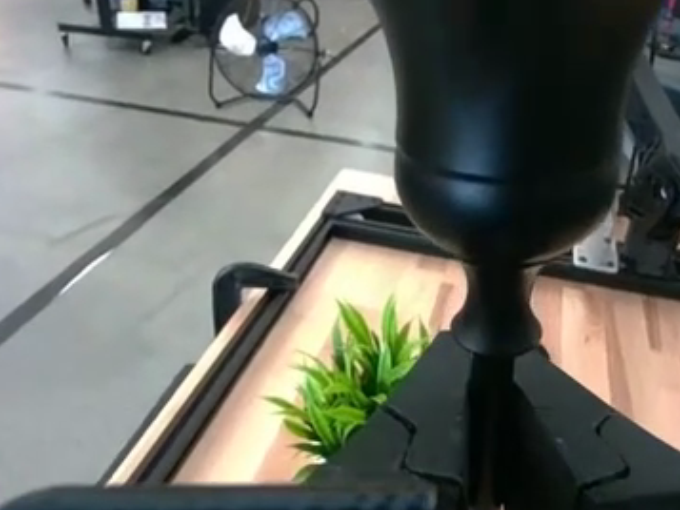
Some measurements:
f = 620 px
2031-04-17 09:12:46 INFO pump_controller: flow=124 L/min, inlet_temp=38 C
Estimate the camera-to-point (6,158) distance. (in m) Around 2.99 m
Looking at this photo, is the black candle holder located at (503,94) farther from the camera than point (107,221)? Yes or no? No
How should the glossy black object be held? Firmly, by its narrow stem
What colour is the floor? Grey
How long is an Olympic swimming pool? An Olympic swimming pool is 50 metres long.
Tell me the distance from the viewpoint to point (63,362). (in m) Around 1.91 m
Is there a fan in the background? Yes, on the floor
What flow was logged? 124 L/min
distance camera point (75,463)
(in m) Around 1.61 m
